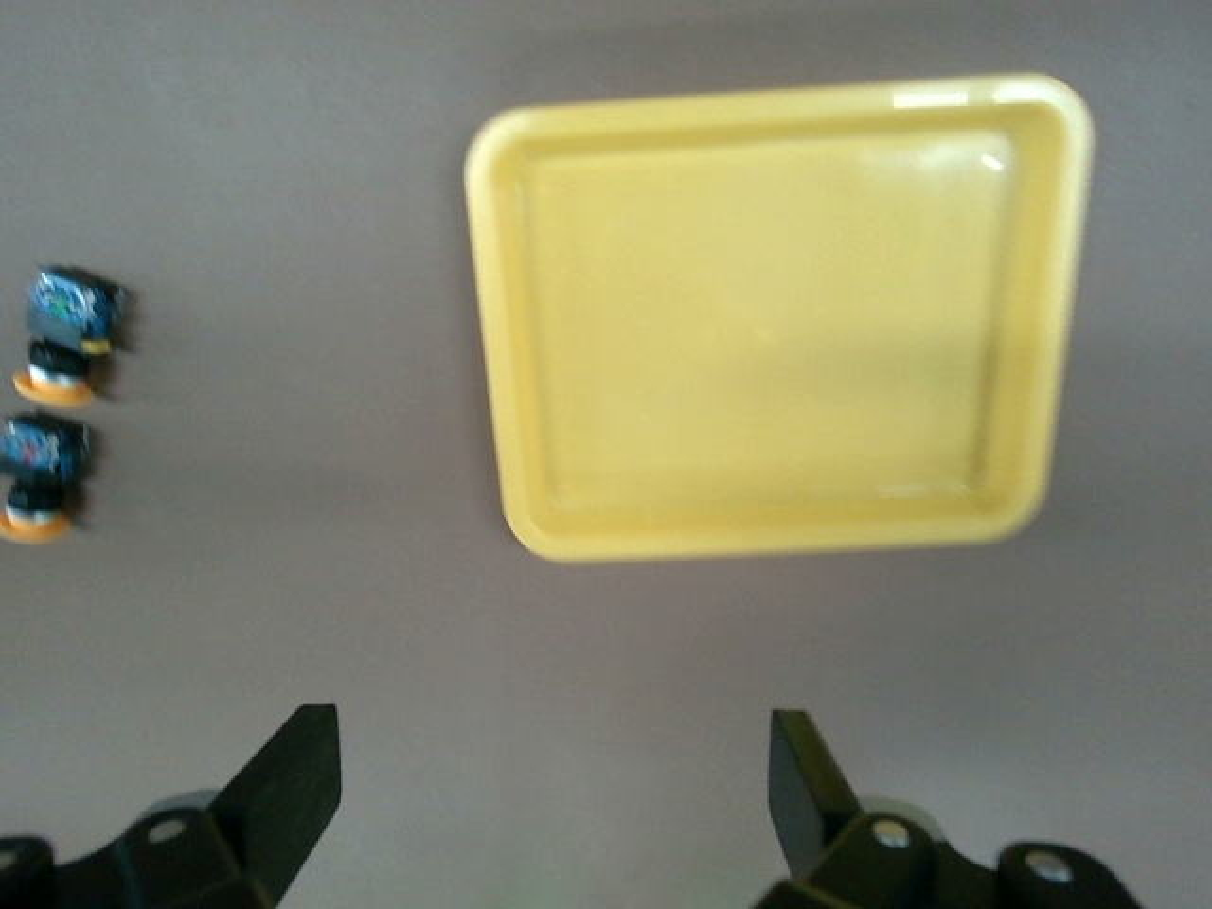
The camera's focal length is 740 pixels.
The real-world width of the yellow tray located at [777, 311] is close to 334 millimeters.
